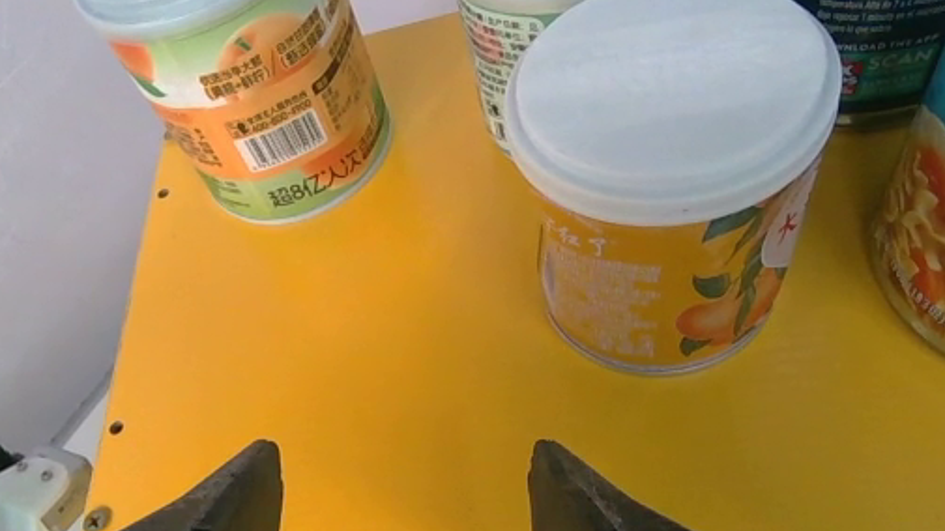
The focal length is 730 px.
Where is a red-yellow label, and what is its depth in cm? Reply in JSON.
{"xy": [661, 298], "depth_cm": 16.4}
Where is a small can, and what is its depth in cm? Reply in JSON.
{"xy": [670, 129], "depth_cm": 14.0}
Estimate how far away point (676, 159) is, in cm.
13.6
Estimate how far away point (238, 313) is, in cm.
24.6
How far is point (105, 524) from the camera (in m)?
0.219
